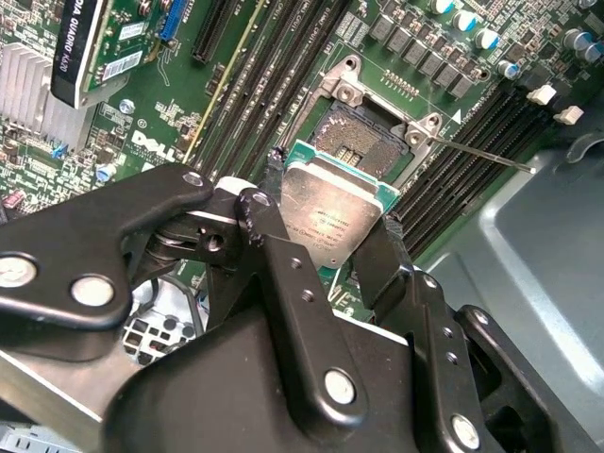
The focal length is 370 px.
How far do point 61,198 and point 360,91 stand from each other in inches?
7.81

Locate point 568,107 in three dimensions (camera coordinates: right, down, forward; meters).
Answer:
(0.134, -0.059, 0.185)

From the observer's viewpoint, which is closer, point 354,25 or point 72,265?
point 72,265

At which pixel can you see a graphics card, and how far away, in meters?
(86, 48), 0.126 meters

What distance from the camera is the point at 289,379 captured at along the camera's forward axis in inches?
2.51

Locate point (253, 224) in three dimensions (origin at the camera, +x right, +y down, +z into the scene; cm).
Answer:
(-1.2, 0.0, 9.8)

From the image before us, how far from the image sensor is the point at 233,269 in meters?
0.11

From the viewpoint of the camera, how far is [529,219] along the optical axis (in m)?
0.20

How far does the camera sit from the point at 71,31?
0.12 m

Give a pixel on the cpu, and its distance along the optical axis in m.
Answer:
(330, 210), 0.144 m

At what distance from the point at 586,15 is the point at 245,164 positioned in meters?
0.19

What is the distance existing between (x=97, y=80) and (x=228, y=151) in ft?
0.29

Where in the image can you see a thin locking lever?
[481, 154]

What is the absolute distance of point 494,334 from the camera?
10.8 centimetres

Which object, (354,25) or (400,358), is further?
(354,25)

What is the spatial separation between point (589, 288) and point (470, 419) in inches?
5.04

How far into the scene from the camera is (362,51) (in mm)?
187

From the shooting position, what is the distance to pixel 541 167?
0.702ft

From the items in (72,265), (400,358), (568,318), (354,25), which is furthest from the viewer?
(354,25)

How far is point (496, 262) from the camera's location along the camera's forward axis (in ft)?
0.68
